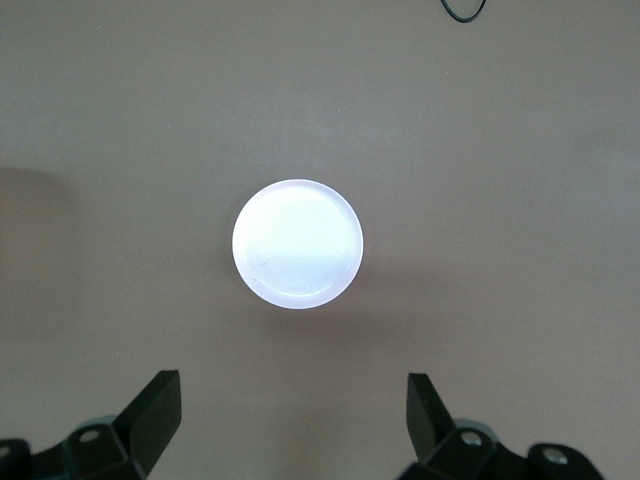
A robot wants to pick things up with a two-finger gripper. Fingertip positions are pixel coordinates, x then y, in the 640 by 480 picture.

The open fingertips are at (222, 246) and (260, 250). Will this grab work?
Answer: Yes

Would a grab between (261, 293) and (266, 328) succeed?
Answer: No

